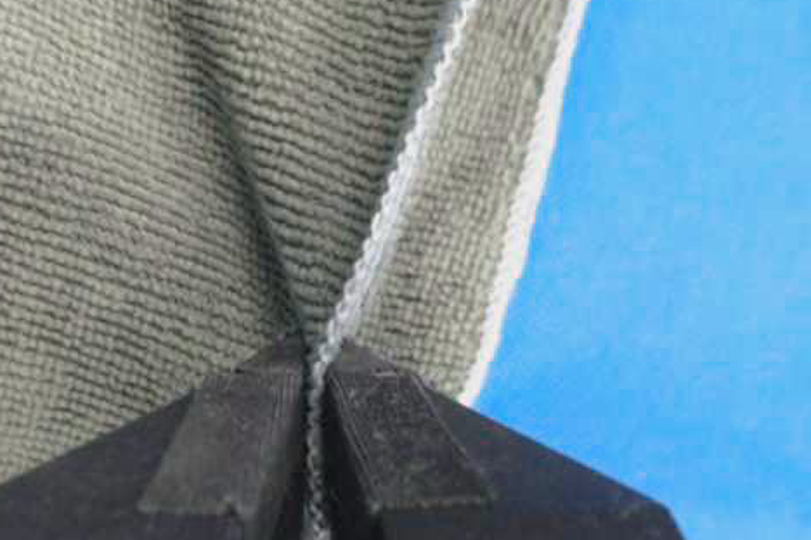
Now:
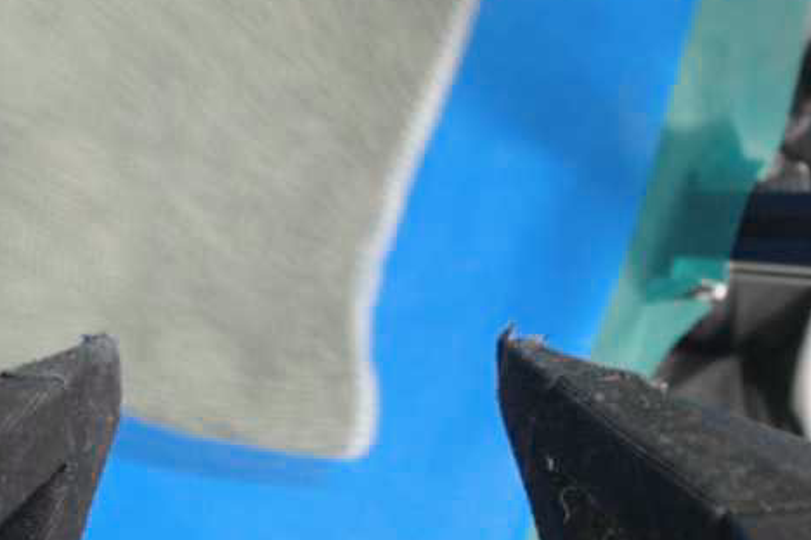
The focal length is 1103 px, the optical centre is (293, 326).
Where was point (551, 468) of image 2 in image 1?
on the gripper
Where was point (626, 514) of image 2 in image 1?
on the gripper
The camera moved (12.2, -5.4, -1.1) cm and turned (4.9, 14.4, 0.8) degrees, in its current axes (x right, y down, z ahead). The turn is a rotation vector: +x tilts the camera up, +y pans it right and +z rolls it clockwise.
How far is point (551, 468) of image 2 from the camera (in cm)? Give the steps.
In image 1: it moves with the camera, so can't triangulate
Depth by eye ≈ 13.5 cm
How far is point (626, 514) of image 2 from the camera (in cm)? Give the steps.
In image 1: it moves with the camera, so can't triangulate
Depth by eye ≈ 10.9 cm
